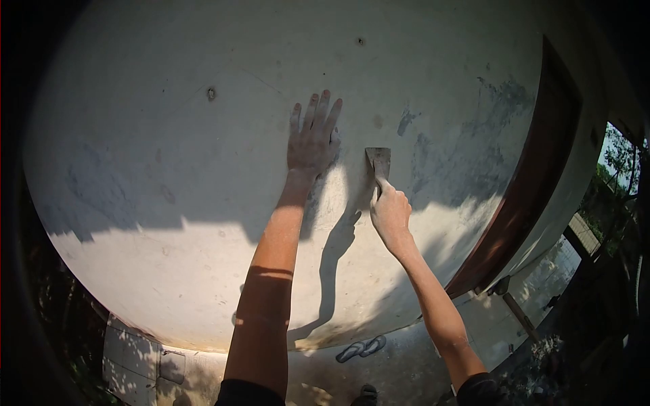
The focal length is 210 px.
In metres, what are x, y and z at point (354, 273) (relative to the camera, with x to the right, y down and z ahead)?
(0.063, 0.230, 0.708)

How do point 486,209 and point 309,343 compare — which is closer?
point 486,209

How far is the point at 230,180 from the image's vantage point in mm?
394

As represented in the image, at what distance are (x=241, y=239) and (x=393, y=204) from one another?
0.39 metres

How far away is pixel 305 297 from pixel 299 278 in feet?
0.48

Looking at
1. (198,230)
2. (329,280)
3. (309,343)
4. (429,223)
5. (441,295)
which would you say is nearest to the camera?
(441,295)

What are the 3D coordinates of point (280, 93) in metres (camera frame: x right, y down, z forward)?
(-0.097, -0.201, 0.317)

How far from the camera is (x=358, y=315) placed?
3.283 ft

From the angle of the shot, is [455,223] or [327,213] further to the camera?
[455,223]

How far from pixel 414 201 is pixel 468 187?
0.22 meters

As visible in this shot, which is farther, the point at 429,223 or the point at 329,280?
the point at 329,280

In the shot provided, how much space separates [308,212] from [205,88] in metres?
0.35

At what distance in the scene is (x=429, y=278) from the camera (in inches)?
12.83

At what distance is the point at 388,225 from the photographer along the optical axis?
35.0 centimetres

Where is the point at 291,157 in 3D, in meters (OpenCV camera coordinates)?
(-0.085, -0.095, 0.382)

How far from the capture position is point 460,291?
1.65 meters

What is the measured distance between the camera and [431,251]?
2.417 feet

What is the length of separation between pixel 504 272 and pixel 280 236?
7.424ft

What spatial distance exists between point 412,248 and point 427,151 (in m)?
0.26

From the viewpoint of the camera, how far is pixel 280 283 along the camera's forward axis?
220 millimetres

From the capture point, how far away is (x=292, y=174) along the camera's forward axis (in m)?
0.38

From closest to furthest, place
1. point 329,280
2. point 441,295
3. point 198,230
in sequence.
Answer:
point 441,295
point 198,230
point 329,280

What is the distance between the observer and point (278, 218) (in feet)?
0.96
